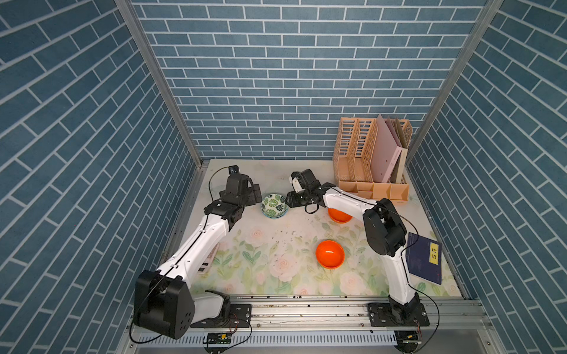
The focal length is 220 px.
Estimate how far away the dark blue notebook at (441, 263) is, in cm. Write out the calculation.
Actual span ≈ 16.8 cm
Opposite edges: (441, 243), (441, 283)
Span in pixels = 283 − 243 = 40 px
Distance = focal length × actual span / span in pixels = 220 × 16.8 / 40 = 92.4 cm
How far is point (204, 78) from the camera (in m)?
0.909
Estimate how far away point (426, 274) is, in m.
0.836
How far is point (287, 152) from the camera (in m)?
1.224
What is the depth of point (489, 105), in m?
0.738
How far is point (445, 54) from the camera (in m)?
0.843
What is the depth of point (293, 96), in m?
0.967
